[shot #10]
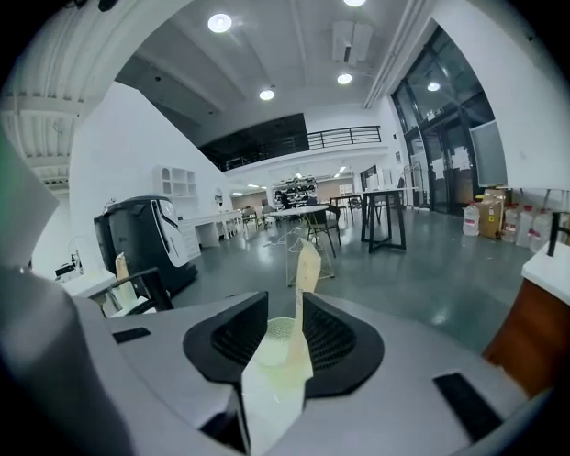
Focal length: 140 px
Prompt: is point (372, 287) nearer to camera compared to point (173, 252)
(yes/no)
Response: Yes

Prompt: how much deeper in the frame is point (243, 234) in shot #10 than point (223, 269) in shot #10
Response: 229 cm

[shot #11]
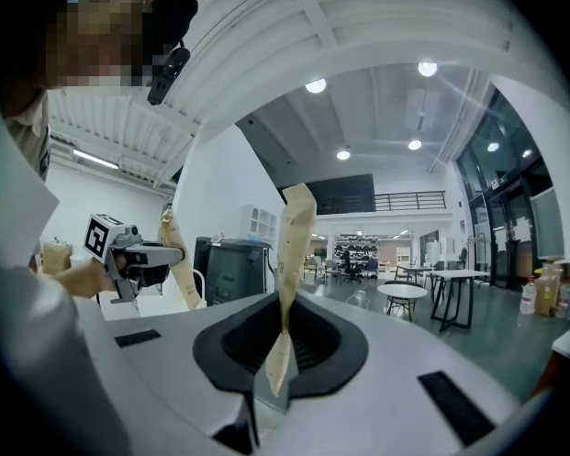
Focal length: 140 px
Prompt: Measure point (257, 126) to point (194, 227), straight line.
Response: 612 cm

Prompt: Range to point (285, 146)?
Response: 639 cm

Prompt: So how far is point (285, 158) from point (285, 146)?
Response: 104 cm

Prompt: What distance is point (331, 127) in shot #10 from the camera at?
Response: 511 cm

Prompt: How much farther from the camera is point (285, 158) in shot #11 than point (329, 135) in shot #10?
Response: 222 cm

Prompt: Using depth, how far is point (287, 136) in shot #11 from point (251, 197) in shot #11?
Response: 466 cm

